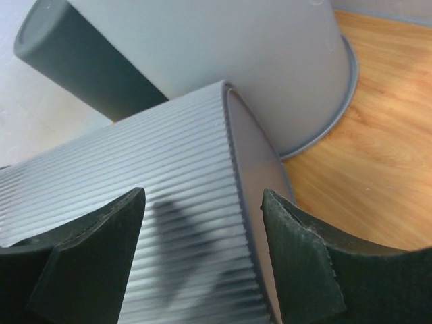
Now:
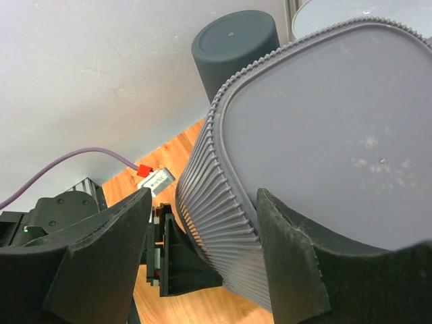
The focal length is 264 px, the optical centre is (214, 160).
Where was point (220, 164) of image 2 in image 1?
moved
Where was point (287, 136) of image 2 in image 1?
out of view
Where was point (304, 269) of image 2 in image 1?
on the gripper
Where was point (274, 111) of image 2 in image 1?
out of view
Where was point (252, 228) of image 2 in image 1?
moved
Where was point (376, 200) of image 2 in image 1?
out of view
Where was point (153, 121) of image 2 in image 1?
[67, 132]
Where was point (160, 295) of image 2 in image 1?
out of view
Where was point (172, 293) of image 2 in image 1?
out of view
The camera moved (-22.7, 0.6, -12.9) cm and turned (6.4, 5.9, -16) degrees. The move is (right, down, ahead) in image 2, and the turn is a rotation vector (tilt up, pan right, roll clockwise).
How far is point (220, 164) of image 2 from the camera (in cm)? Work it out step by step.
Match in image 1: it moved, so can't triangulate
Estimated depth ≈ 15.8 cm
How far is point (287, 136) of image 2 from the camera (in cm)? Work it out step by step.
Match in image 1: out of view, so can't triangulate
Estimated depth ≈ 17.4 cm
